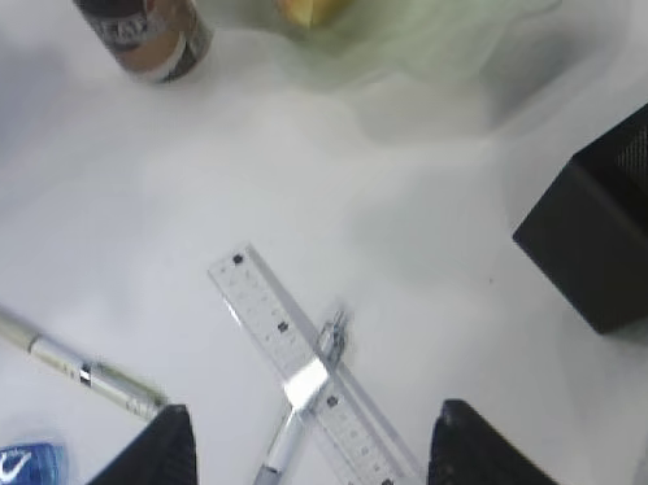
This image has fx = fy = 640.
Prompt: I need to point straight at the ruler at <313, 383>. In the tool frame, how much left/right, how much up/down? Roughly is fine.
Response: Go 0.01 metres to the right and 0.11 metres down.

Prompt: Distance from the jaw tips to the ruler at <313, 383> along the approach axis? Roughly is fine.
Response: Looks like 0.19 metres.

